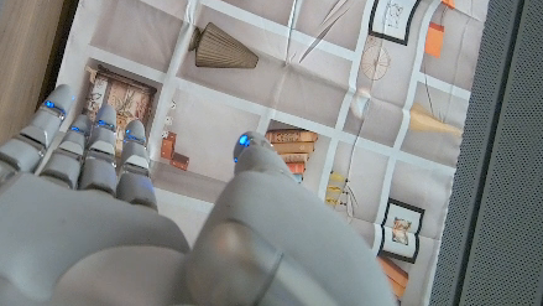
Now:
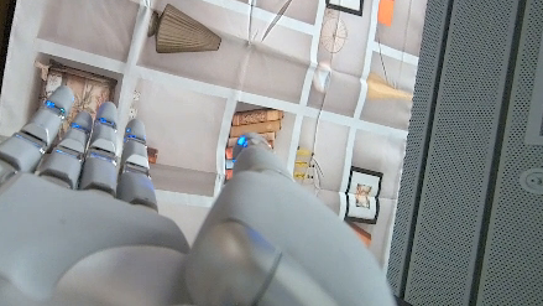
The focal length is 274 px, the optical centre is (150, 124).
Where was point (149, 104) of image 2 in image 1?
[184, 114]
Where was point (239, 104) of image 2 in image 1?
[272, 122]
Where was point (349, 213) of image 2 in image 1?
[384, 247]
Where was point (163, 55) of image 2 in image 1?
[201, 69]
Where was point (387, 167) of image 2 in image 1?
[430, 204]
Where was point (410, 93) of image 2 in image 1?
[459, 128]
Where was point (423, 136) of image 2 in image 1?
[476, 178]
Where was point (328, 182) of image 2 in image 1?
[362, 212]
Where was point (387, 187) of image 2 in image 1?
[429, 225]
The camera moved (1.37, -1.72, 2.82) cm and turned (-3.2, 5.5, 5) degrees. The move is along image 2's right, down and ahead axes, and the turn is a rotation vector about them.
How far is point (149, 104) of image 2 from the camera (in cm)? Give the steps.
Same point in image 1: (184, 114)
Lens distortion: small
With the camera's turn undone = (184, 114) rotated by (3.2, -5.5, -5) degrees = (156, 97)
Disparity in x = 156 - 149 = 7 px, too small to triangulate
Estimated depth ~ 47.9 cm
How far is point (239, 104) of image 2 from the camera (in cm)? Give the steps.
Same point in image 1: (272, 122)
Lens distortion: small
With the camera's turn undone = (272, 122) rotated by (3.2, -5.5, -5) degrees = (241, 98)
Disparity in y = 98 - 104 = -6 px, too small to triangulate
Estimated depth ~ 52.0 cm
